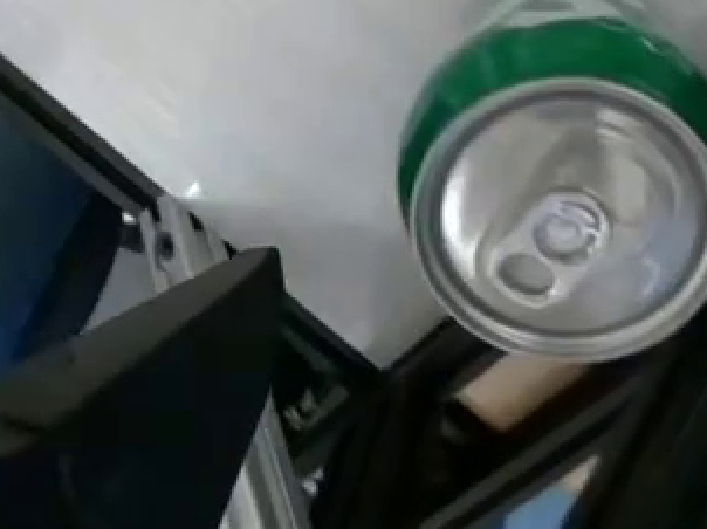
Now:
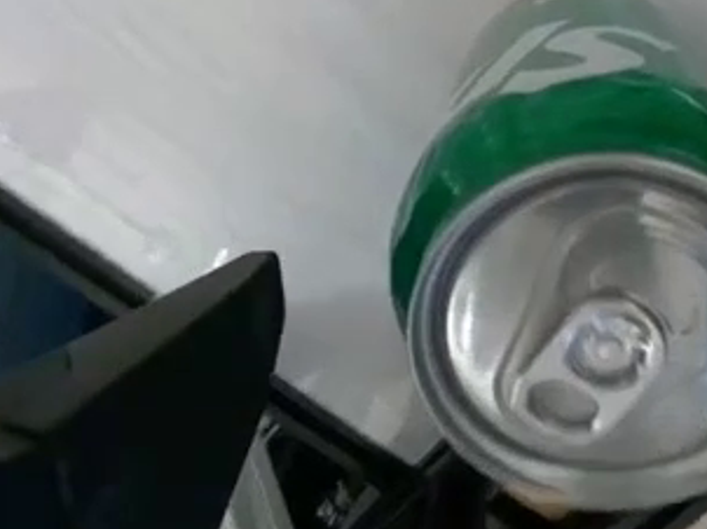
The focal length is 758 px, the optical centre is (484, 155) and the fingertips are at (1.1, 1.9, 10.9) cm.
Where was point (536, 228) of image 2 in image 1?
[517, 134]
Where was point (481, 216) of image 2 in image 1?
[475, 121]
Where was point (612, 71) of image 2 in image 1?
[593, 17]
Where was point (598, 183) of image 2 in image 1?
[569, 101]
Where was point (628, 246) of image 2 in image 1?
[588, 153]
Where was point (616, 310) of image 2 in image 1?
[576, 201]
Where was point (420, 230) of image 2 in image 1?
[431, 131]
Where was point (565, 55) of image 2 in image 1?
[557, 2]
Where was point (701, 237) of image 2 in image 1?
[647, 150]
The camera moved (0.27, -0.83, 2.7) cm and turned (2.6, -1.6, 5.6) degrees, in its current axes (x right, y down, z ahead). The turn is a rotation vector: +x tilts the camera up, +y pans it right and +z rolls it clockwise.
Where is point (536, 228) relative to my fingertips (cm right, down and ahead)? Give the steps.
Same point in image 1: (517, 134)
Lens distortion: small
Without the rotation = (517, 134) rotated by (-2.6, 1.6, -5.6) degrees = (538, 164)
Parallax in y = 164 − 228 = -64 px
Pixels from centre = 164 − 155 = 9 px
Depth = (focal length × move down − pixels from centre × move ahead) ÷ parallax = (758 × (-0.83) − 9 × 2.7) ÷ (-64) = (-629.14 − 24.3) ÷ (-64) = -653.44 ÷ (-64) = 10.2 cm
Right of the camera = (x − centre x) × depth ÷ focal length = (536 − 484) × 10.2 ÷ 758 = 0.7 cm
Down from the camera = (y − centre y) × depth ÷ focal length = (228 − 155) × 10.2 ÷ 758 = 1.0 cm
From the fingertips = (right, down, depth) − fingertips = (0.7, 1.0, 10.2) − (1.1, 1.9, 10.9) = (-0.4, -0.9, -0.7) cm
Between the fingers? maybe
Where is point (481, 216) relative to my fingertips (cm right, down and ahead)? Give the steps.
Same point in image 1: (475, 121)
Lens distortion: small
Without the rotation = (475, 121) rotated by (-2.6, 1.6, -5.6) degrees = (495, 155)
Parallax in y = 155 − 216 = -61 px
Pixels from centre = 155 − 155 = 0 px
Depth = (focal length × move down − pixels from centre × move ahead) ÷ parallax = (758 × (-0.83) − 0 × 2.7) ÷ (-61) = (-629.14 − 0) ÷ (-61) = -629.14 ÷ (-61) = 10.3 cm
Right of the camera = (x − centre x) × depth ÷ focal length = (481 − 484) × 10.3 ÷ 758 = 0.0 cm
Down from the camera = (y − centre y) × depth ÷ focal length = (216 − 155) × 10.3 ÷ 758 = 0.8 cm
From the fingertips = (right, down, depth) − fingertips = (0.0, 0.8, 10.3) − (1.1, 1.9, 10.9) = (-1.1, -1.1, -0.6) cm
Between the fingers? maybe
